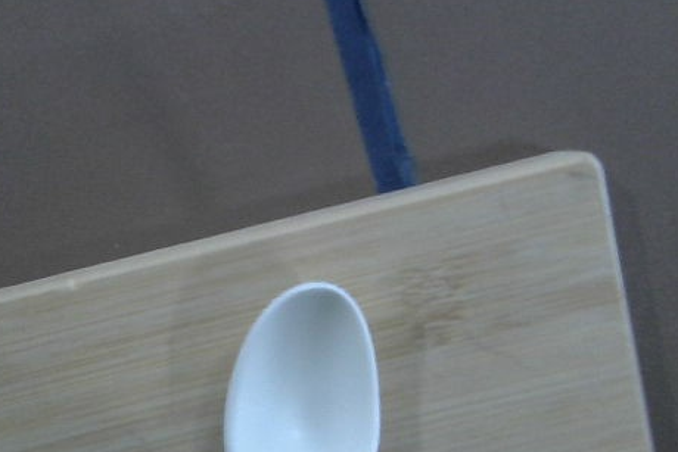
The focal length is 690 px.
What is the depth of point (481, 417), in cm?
15.4
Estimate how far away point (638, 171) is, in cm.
16.7
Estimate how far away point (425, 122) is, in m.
0.165
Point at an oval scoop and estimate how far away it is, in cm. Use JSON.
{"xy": [302, 398], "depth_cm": 14.5}
